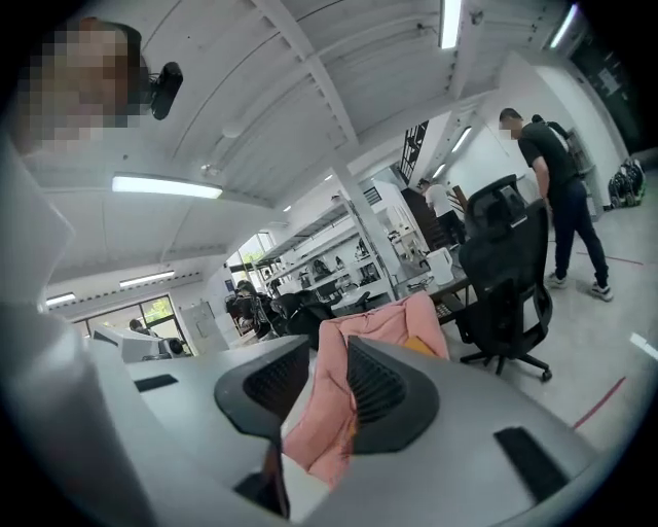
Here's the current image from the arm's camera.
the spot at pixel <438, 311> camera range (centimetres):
118.7
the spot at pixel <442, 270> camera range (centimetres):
102.5
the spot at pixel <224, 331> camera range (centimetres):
375.8
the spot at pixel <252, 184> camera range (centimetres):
217.3
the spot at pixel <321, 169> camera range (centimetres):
240.1
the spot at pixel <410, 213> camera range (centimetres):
362.4
